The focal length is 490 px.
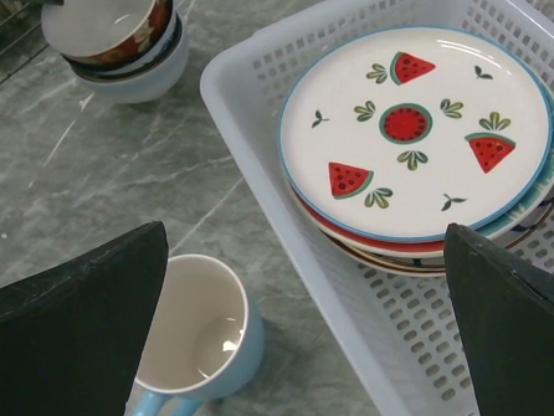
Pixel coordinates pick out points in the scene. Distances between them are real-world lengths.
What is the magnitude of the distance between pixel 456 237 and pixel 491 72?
11.57 inches

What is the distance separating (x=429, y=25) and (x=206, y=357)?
32.7cm

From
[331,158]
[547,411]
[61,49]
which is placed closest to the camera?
[547,411]

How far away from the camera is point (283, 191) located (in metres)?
0.356

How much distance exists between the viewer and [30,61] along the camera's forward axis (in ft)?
1.931

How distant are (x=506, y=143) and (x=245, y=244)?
228 mm

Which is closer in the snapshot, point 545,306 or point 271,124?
point 545,306

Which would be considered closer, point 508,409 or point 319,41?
point 508,409

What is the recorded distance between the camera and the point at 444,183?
34.2cm

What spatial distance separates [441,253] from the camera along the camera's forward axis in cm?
31.1

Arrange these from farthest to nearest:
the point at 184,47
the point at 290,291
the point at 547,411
the point at 184,47 > the point at 290,291 > the point at 547,411

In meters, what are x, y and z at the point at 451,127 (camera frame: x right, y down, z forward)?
(0.135, -0.062, 0.364)

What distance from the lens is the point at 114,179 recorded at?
1.601 ft

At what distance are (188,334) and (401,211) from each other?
0.182m

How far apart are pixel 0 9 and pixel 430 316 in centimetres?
55.5

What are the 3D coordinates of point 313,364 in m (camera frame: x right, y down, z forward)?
(0.028, 0.118, 0.376)

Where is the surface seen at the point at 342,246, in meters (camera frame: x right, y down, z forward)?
(0.049, 0.029, 0.365)

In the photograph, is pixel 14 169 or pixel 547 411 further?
pixel 14 169

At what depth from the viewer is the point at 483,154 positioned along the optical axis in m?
0.345

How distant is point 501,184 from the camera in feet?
1.071

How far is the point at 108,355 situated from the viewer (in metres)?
0.116

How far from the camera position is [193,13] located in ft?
1.912

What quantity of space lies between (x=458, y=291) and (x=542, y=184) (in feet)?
0.744
